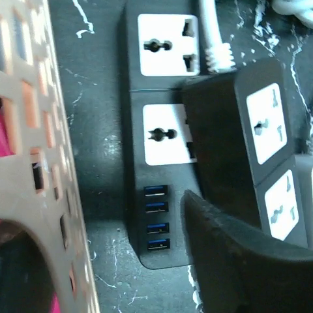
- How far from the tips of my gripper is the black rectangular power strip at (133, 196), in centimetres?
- about 1.5 cm
